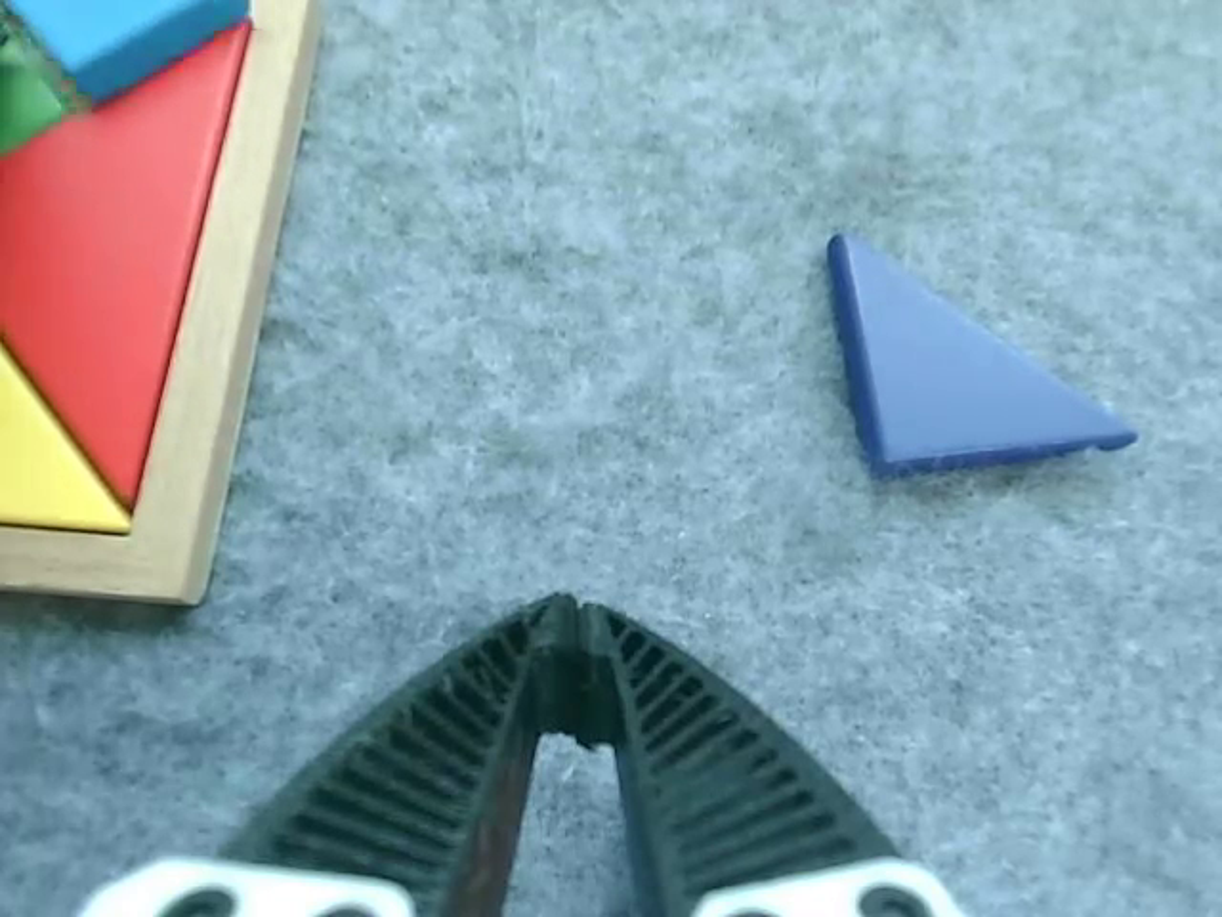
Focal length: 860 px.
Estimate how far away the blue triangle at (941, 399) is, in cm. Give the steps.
Real size ~ 3.3 cm
Endpoints: (890, 474), (988, 333)
Size in pixels = sqrt((988 - 890)**2 + (474 - 333)**2) = 172 px
Depth = focal length * real size / size in pixels = 860 * 3.3 / 172 = 16.5 cm
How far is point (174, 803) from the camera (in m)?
0.135
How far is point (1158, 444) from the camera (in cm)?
16.3
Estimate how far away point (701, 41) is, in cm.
18.1
